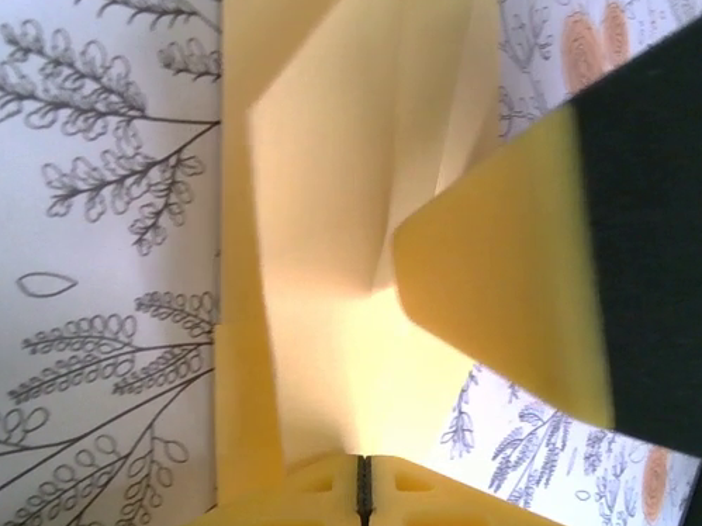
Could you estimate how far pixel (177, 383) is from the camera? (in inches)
I'd estimate 3 inches.
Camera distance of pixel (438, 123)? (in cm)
It's about 14 centimeters away.
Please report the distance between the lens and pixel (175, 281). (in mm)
Estimated at 87 millimeters.
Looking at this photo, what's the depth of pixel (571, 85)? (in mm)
198 millimeters from the camera.
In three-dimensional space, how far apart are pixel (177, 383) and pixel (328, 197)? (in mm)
~45 millimeters
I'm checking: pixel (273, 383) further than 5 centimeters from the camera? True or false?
true
